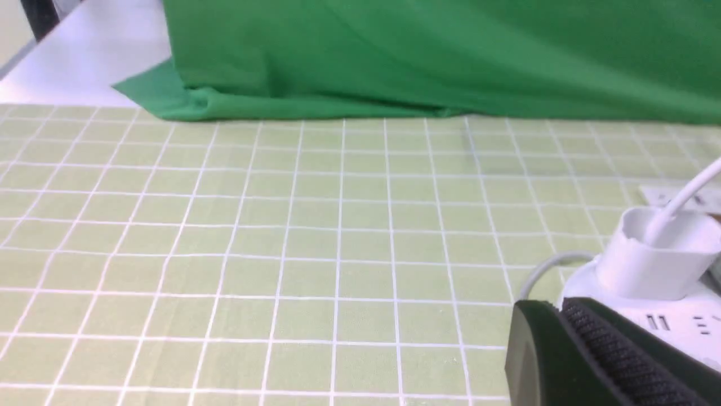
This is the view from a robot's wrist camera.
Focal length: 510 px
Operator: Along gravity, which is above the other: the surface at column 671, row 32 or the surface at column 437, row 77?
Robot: the surface at column 671, row 32
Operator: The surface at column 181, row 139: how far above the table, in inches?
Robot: 0.0in
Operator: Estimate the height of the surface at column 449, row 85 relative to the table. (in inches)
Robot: 1.4in
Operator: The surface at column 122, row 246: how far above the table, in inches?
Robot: 0.0in
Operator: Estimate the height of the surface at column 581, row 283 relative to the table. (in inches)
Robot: 1.1in
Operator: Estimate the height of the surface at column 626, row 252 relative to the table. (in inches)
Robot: 2.8in
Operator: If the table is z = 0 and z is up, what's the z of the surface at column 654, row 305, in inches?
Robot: 1.1in
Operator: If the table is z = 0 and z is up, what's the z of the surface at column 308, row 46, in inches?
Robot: 2.8in
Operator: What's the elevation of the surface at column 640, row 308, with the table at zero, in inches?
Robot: 1.1in
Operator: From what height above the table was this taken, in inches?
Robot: 13.3in
